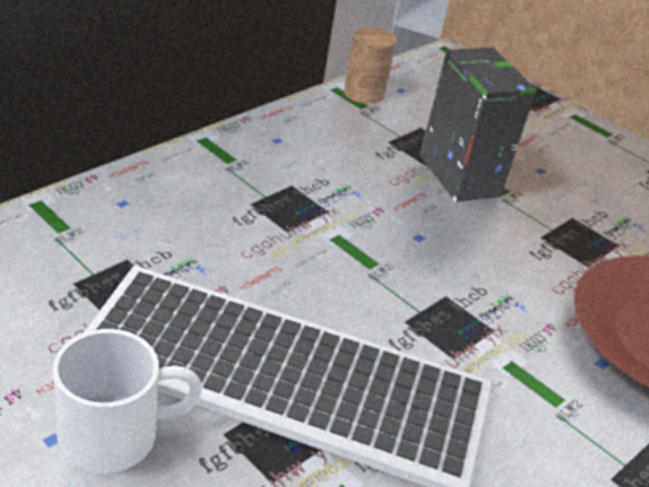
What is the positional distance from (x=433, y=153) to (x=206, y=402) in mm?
474

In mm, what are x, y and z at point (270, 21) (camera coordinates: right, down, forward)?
(-88, -362, 1481)

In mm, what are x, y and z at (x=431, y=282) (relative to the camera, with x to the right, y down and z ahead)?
(109, 40, 952)

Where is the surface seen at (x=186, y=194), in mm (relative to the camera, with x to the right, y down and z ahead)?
(-155, -55, 1010)

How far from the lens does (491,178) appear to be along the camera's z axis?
3.496 feet

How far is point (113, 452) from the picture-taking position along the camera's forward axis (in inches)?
27.35

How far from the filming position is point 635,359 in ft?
2.945

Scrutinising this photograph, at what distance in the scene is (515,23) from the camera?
1.320 meters

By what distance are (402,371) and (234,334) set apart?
154 millimetres

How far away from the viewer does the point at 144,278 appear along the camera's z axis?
0.867 m

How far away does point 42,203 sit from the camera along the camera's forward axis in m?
0.960

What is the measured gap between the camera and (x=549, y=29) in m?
1.286

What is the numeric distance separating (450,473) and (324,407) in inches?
4.55

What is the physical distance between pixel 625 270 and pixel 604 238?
76 mm

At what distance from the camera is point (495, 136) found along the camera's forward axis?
1025mm

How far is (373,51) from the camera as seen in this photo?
1.175 m
